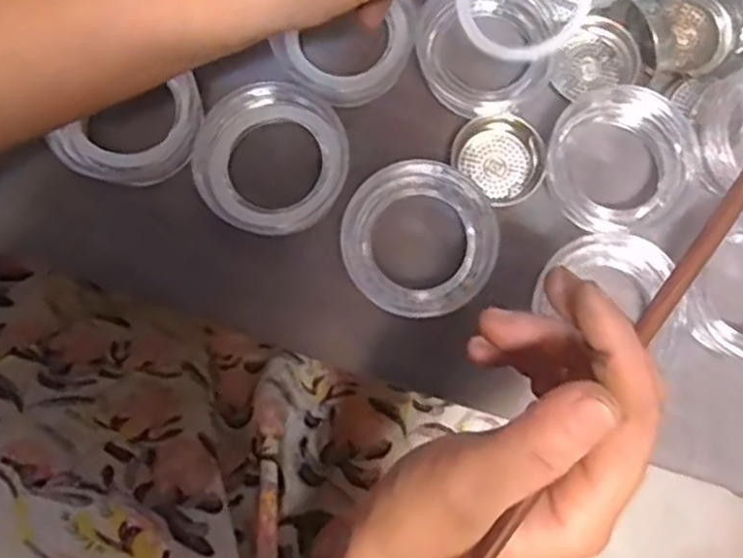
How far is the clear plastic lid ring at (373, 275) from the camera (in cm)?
34.8
